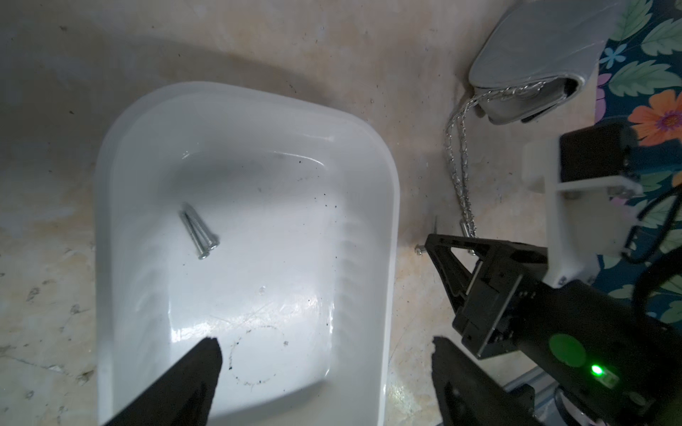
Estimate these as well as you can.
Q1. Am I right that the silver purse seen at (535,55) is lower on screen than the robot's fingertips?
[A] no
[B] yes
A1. [A] no

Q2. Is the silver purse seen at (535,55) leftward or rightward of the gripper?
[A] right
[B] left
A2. [A] right

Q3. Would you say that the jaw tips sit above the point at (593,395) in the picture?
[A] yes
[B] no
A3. [A] yes

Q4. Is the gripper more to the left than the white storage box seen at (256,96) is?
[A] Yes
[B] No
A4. [B] No

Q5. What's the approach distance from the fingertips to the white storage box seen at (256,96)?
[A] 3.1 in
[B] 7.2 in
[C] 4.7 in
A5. [A] 3.1 in

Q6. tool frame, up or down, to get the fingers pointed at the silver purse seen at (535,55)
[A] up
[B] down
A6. [A] up

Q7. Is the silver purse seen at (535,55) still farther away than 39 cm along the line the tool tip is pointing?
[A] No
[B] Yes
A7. [A] No

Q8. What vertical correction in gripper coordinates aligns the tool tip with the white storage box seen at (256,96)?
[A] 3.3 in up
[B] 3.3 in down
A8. [A] 3.3 in up

